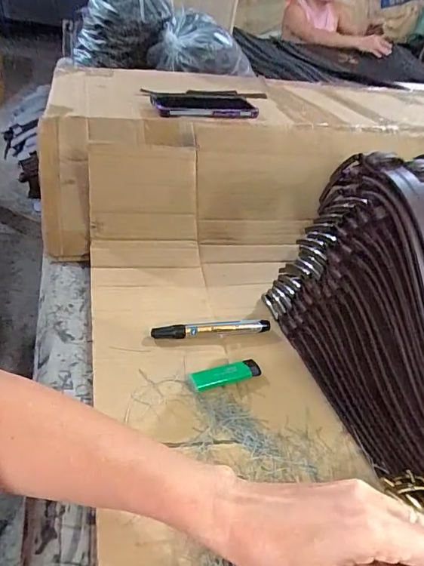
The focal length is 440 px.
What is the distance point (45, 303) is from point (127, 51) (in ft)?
3.079

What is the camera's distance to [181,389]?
460 mm

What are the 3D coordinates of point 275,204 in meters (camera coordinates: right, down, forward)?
(0.098, -0.120, 0.678)

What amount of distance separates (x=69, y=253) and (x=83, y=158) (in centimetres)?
14.4

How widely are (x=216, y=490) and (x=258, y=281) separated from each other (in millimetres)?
393

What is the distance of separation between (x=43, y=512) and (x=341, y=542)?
0.232 meters

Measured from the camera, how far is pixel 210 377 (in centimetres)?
47.2

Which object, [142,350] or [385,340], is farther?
[142,350]

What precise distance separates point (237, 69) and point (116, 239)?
757 millimetres

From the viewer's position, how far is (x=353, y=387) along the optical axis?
46.4 centimetres

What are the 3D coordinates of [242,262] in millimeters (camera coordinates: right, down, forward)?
(45, -31, 653)

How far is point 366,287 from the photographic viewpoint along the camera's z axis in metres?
0.453

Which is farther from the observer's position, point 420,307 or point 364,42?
point 364,42

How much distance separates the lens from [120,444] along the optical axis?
29.4 centimetres

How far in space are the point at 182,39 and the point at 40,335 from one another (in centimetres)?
94.0

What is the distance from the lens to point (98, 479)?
0.280 m

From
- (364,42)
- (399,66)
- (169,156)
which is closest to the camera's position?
(169,156)

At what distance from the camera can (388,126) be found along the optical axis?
2.588ft

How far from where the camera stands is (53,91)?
85.0 cm

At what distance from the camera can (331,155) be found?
2.236 ft

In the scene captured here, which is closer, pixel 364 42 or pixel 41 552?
pixel 41 552

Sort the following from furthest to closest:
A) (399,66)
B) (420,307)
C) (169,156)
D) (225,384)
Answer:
(399,66) → (169,156) → (225,384) → (420,307)

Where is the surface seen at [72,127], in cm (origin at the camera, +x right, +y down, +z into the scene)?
(-20.6, -22.9, 65.1)
